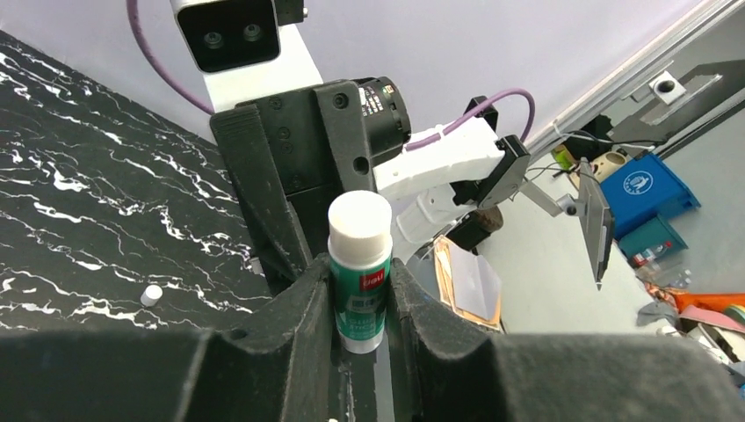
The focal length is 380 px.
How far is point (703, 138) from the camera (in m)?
2.392
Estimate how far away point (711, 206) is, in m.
2.176
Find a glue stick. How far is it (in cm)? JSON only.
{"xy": [360, 242], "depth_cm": 10.5}
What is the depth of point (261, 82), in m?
0.191
